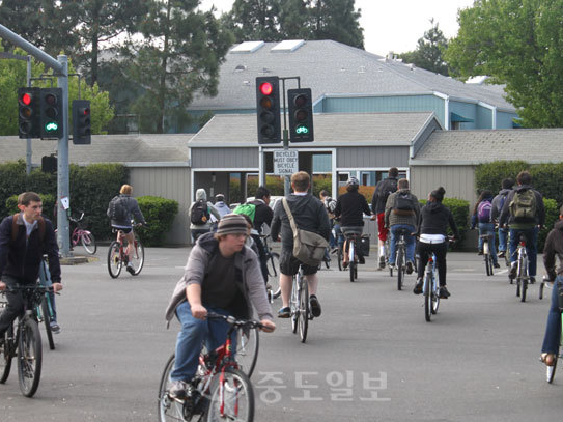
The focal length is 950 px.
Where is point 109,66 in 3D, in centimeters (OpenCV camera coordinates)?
(-999, -837, 5557)

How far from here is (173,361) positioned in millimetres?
6188

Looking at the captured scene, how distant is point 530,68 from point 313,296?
38179 millimetres

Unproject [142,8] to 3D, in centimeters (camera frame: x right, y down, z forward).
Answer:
(-808, -1176, 5563)

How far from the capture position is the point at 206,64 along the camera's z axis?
49.3 m

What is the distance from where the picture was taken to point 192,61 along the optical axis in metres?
49.5

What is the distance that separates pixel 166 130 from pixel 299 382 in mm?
43040

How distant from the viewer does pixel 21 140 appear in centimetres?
3402

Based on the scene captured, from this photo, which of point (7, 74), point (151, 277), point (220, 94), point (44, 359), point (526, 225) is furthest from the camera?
point (220, 94)

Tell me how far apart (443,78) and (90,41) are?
21.0 meters

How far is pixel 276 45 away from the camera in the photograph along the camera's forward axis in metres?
58.5

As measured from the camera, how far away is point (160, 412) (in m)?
6.23

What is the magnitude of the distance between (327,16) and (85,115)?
5314cm

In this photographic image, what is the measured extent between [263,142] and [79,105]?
604cm

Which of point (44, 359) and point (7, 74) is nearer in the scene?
point (44, 359)

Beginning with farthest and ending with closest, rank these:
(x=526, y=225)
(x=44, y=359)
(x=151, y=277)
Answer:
(x=151, y=277)
(x=526, y=225)
(x=44, y=359)

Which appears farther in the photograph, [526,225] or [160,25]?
[160,25]

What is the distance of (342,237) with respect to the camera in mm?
21606

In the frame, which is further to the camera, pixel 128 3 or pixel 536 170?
pixel 128 3

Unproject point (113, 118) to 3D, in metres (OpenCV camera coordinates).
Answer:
(-9.80, -5.38, 55.85)

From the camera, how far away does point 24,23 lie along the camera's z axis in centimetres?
5816

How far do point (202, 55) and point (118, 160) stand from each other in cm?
1858

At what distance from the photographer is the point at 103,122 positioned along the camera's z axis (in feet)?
166
